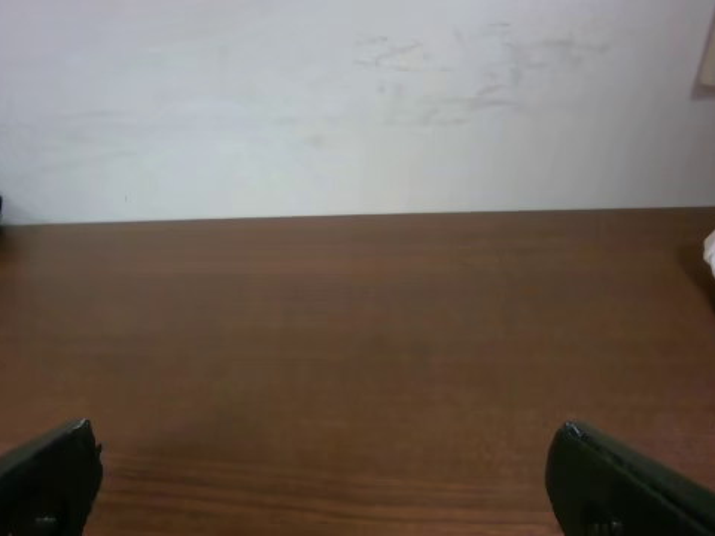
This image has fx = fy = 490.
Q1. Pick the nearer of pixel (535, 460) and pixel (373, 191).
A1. pixel (535, 460)

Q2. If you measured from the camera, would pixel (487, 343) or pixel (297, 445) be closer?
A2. pixel (297, 445)

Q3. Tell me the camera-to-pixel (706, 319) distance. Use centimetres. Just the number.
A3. 41.9

